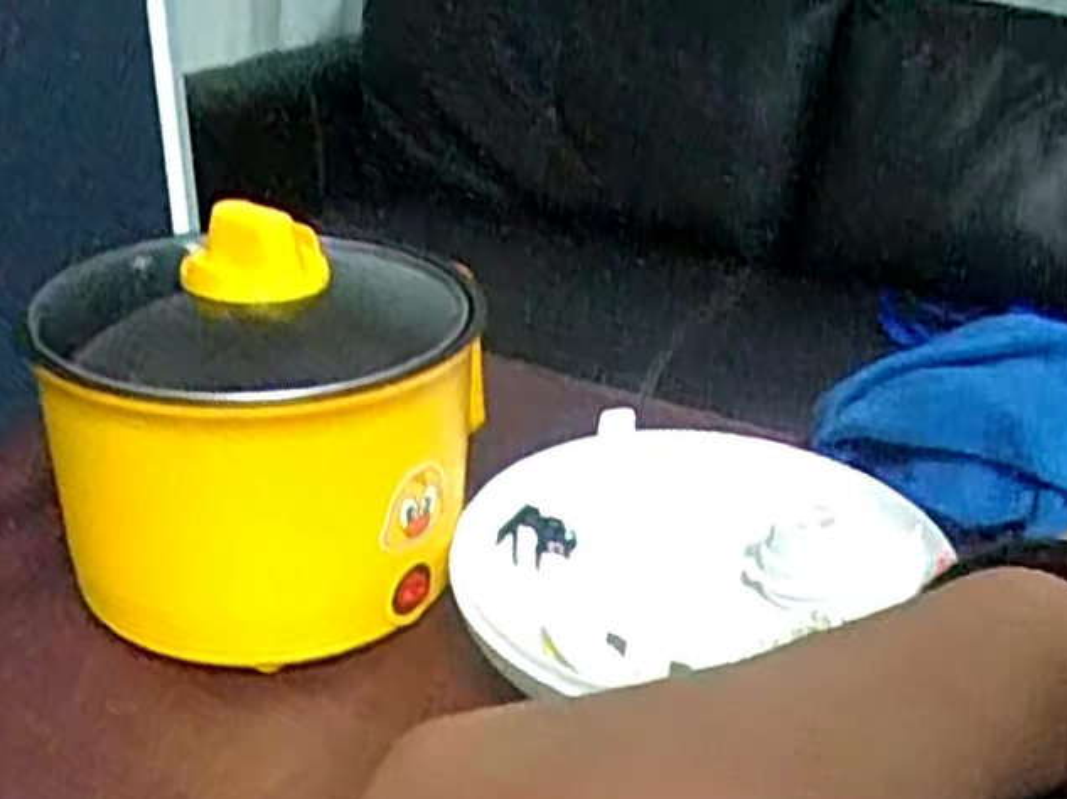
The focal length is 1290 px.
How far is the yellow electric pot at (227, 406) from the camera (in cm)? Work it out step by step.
Edges: (250, 201), (250, 670)
Physical size ≈ 18.7 cm
Size in pixels = 670 - 201 = 469 px
Distance from the camera = focal length × physical size / size in pixels = 1290 × 18.7 / 469 = 51.4 cm
